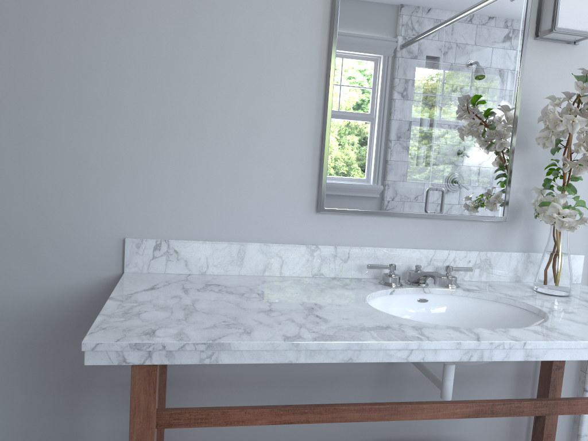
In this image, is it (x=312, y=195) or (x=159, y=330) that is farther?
(x=312, y=195)

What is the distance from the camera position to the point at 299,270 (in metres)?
1.71

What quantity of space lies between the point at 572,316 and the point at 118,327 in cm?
122

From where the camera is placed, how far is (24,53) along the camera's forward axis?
1.49m

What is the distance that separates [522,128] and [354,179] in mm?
658

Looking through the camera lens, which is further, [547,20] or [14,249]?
[547,20]

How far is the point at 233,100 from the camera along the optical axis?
1.62 meters

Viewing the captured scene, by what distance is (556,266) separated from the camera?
1.69 m

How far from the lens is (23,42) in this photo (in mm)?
1489

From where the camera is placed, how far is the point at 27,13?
1481 millimetres

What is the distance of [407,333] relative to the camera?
119cm

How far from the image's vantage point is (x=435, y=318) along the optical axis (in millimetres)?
1679

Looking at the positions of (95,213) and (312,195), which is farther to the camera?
(312,195)

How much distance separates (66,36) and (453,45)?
123 cm

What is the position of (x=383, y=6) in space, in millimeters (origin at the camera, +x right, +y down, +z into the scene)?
(289, -695, 1650)

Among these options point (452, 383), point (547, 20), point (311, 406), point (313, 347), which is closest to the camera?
point (313, 347)

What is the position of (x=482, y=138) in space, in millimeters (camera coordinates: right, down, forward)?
(657, -285, 1773)

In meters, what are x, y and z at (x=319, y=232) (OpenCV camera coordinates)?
(0.09, 0.04, 1.73)

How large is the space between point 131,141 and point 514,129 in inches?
51.2

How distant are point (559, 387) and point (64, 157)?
1.88 meters

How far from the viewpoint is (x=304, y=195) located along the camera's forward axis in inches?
67.1

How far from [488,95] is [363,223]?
0.62m

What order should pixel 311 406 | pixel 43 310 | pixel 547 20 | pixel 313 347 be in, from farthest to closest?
pixel 547 20, pixel 43 310, pixel 311 406, pixel 313 347
